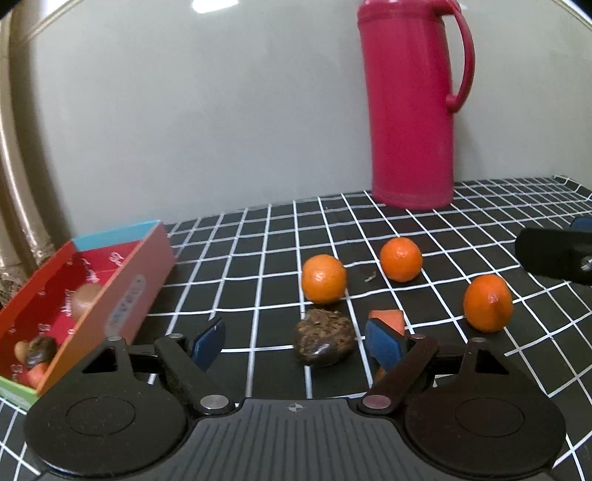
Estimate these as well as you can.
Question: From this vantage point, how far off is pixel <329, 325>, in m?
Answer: 0.171 meters

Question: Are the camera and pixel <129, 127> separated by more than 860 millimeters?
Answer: Nope

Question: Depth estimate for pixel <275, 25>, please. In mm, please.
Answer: 326 millimeters

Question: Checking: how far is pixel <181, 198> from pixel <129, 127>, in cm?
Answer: 17.2 centimeters

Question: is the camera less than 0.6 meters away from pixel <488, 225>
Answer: Yep

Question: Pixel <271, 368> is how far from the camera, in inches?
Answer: 7.0 inches

